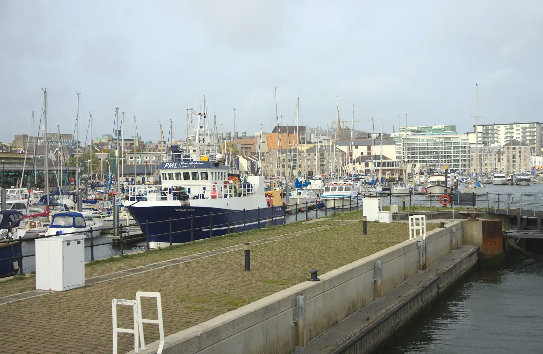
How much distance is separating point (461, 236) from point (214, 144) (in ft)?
172

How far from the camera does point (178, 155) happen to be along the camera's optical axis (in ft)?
110

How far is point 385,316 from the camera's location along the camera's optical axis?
13305mm

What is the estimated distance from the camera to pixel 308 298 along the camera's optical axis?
35.2 ft

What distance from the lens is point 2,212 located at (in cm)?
3112

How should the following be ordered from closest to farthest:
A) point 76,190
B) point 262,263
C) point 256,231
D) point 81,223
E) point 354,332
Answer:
point 354,332 → point 262,263 → point 256,231 → point 81,223 → point 76,190

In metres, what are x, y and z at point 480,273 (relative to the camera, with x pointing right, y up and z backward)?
(10.42, -4.79, -24.89)

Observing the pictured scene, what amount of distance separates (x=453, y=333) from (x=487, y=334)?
3.32ft

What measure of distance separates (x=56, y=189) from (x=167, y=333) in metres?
63.6

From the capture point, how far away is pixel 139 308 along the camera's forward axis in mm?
6914

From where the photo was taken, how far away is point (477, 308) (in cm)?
1850

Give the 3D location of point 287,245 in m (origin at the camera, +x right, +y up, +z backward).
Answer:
(0.59, -2.57, -18.81)

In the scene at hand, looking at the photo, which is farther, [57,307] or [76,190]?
[76,190]

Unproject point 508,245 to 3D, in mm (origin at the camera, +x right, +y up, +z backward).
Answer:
(13800, -3956, -29047)

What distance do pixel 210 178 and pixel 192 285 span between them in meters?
20.4

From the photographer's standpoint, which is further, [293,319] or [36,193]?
[36,193]

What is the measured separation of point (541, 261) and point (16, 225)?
32932mm

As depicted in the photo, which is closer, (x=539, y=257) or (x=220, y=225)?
(x=220, y=225)

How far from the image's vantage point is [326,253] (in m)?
16.5

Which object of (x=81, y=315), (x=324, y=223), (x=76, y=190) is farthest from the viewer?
(x=76, y=190)

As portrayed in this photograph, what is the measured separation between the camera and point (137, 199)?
30141 mm

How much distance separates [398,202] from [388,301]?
55.7 metres

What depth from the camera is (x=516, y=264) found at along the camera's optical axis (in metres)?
26.9
